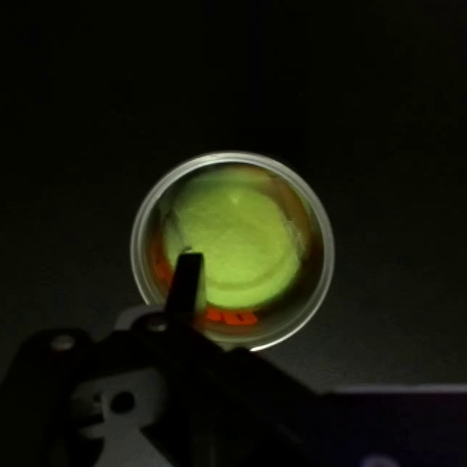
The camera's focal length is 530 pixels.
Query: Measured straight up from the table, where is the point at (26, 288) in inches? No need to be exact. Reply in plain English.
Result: Measured up from the table, the point at (26, 288) is at 0 inches.
